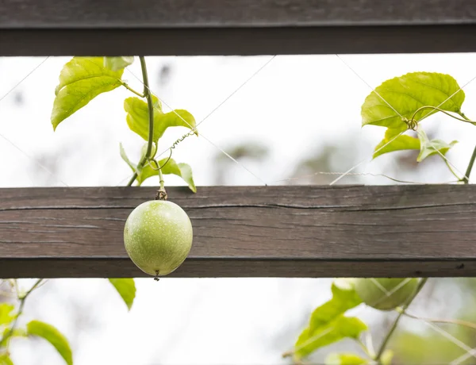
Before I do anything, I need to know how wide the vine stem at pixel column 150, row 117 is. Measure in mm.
5 millimeters
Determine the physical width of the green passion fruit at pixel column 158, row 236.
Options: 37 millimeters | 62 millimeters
62 millimeters
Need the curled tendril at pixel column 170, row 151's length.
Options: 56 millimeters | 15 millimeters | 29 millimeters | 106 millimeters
56 millimeters
